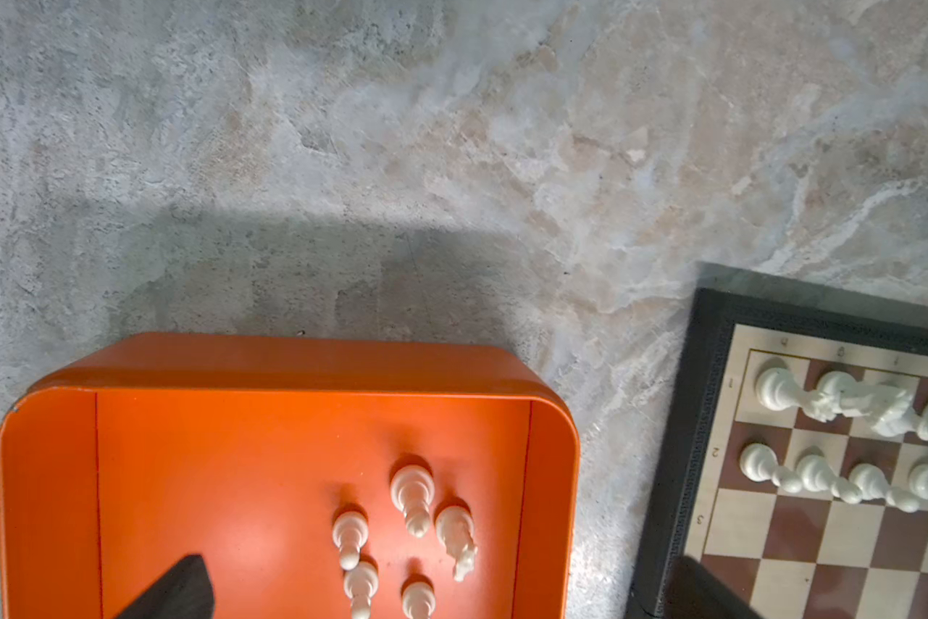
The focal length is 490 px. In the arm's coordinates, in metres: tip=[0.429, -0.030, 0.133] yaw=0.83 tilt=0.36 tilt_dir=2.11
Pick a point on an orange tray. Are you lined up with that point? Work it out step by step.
Orange tray: pixel (207, 444)
Spot straight below the gripper: (401, 385)
Error right in the image ≈ -0.082 m
Error up in the image ≈ -0.020 m
Image right, in the arm's axes = (cos(yaw), sin(yaw)) = (cos(0.83), sin(0.83)) = (0.675, 0.738)
Image up, in the arm's axes = (-sin(yaw), cos(yaw)) = (-0.738, 0.675)
Move = error right × image right + error up × image up = -0.082 × (0.675, 0.738) + (-0.020) × (-0.738, 0.675) = (-0.041, -0.074) m
New position = tip + move = (0.429, -0.030) + (-0.041, -0.074) = (0.388, -0.104) m
Length of the move = √((-0.041)² + (-0.074)²) = 0.085 m
Lined up (within 0.02 m)? 0.085 ≥ 0.02, so no
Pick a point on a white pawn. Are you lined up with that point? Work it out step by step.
White pawn: pixel (762, 469)
Spot straight below the gripper: (401, 385)
Error right in the image ≈ 0.160 m
Error up in the image ≈ -0.035 m
Image right, in the arm's axes = (cos(yaw), sin(yaw)) = (cos(0.83), sin(0.83)) = (0.675, 0.738)
Image up, in the arm's axes = (-sin(yaw), cos(yaw)) = (-0.738, 0.675)
Move = error right × image right + error up × image up = 0.160 × (0.675, 0.738) + (-0.035) × (-0.738, 0.675) = (0.134, 0.094) m
New position = tip + move = (0.429, -0.030) + (0.134, 0.094) = (0.563, 0.064) m
Length of the move = √(0.134² + 0.094²) = 0.164 m
Lined up (within 0.02 m)? 0.164 ≥ 0.02, so no
